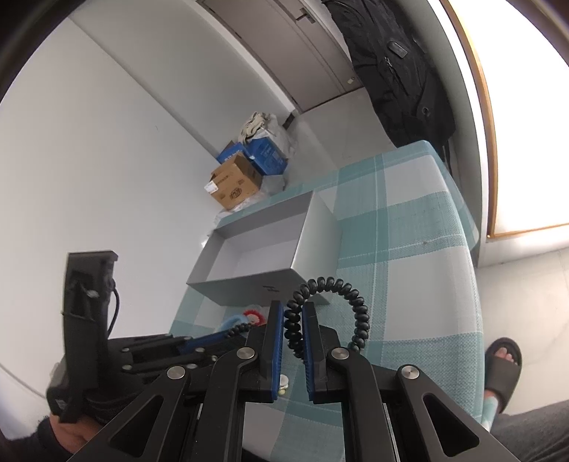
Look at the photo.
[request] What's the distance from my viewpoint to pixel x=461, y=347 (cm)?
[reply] That's 10.4 centimetres.
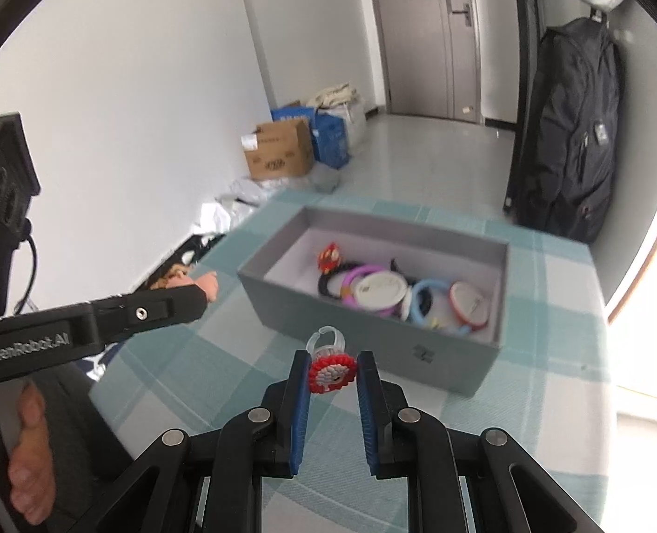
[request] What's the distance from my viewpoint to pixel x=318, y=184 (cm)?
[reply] That's 120.1 centimetres.
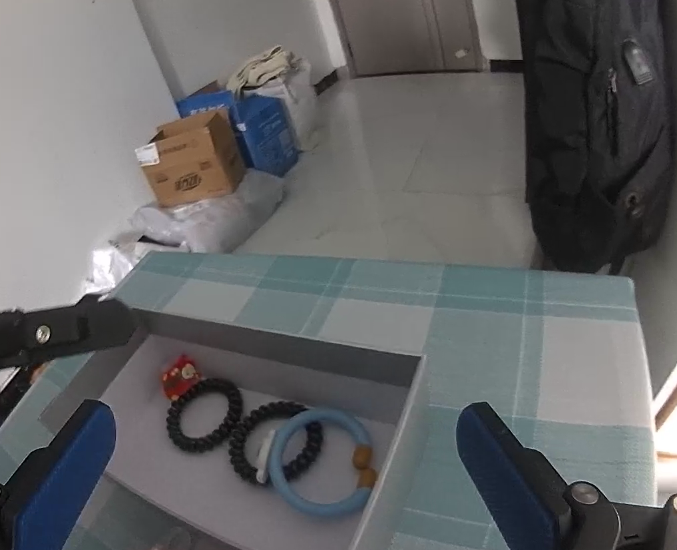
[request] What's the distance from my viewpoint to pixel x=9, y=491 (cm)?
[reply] That's 5.3 centimetres.
